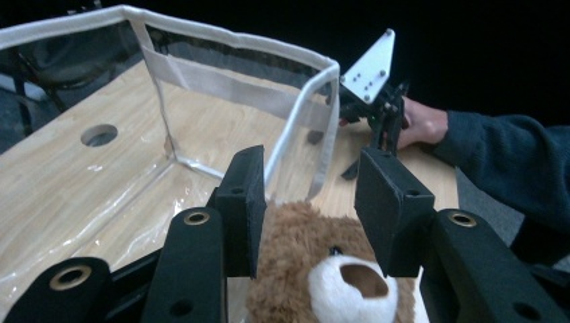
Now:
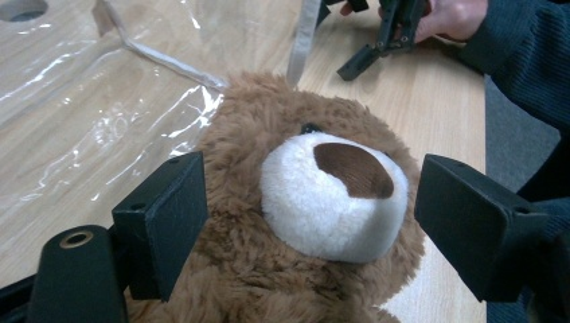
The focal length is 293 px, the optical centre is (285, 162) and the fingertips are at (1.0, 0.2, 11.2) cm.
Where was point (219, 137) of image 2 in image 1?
[278, 256]
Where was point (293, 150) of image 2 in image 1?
[328, 269]
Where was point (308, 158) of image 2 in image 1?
[337, 275]
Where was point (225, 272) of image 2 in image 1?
out of view
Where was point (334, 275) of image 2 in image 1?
out of view
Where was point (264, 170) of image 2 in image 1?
[310, 281]
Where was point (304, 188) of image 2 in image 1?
[337, 294]
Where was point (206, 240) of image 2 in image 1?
out of view
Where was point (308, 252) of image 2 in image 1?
out of view
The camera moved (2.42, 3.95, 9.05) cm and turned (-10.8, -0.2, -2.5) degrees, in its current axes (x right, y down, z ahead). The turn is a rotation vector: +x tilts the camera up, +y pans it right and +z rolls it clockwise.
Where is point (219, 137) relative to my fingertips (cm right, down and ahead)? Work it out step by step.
Match in image 1: (278, 256)
Lens distortion: small
With the camera's turn undone = (278, 256) rotated by (10.8, 0.2, 2.5) degrees = (277, 198)
Parallax in y = 198 - 137 = 61 px
Pixels from centre = 198 - 162 = 36 px
Depth = (focal length × move down - pixels from centre × move ahead) / parallax = (293 × 3.95 - 36 × 9.05) / 61 = (1157.35 - 325.8) / 61 = 831.55 / 61 = 13.6 cm
Right of the camera = (x - centre x) × depth / focal length = (219 - 285) × 13.6 / 293 = -3.1 cm
Down from the camera = (y - centre y) × depth / focal length = (137 - 162) × 13.6 / 293 = -1.2 cm
From the fingertips = (right, down, depth) - fingertips = (-3.1, -1.2, 13.6) - (1.0, 0.2, 11.2) = (-4.1, -1.4, 2.4) cm
Would closing now pinch that exact spot? no
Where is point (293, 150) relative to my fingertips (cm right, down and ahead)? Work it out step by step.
Match in image 1: (328, 269)
Lens distortion: small
With the camera's turn undone = (328, 269) rotated by (10.8, 0.2, 2.5) degrees = (324, 212)
Parallax in y = 212 - 150 = 62 px
Pixels from centre = 212 - 162 = 50 px
Depth = (focal length × move down - pixels from centre × move ahead) / parallax = (293 × 3.95 - 50 × 9.05) / 62 = (1157.35 - 452.5) / 62 = 704.85 / 62 = 11.4 cm
Right of the camera = (x - centre x) × depth / focal length = (293 - 285) × 11.4 / 293 = 0.3 cm
Down from the camera = (y - centre y) × depth / focal length = (150 - 162) × 11.4 / 293 = -0.5 cm
From the fingertips = (right, down, depth) - fingertips = (0.3, -0.5, 11.4) - (1.0, 0.2, 11.2) = (-0.7, -0.7, 0.2) cm
Would closing now pinch that exact spot? yes
